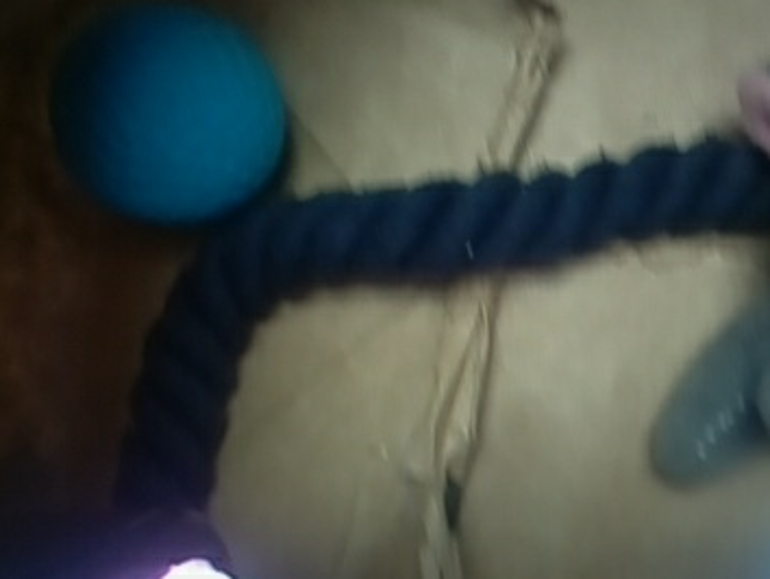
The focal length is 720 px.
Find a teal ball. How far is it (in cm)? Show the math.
Position in the image: (166, 105)
Edge pixels: (51, 113), (286, 113)
Apparent size = 286 - 51 = 235 px
Physical size ~ 3.9 cm
Depth = focal length * physical size / apparent size = 720 * 3.9 / 235 = 11.9 cm
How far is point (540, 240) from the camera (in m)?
0.131
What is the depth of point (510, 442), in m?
0.144
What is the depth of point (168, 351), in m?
0.137
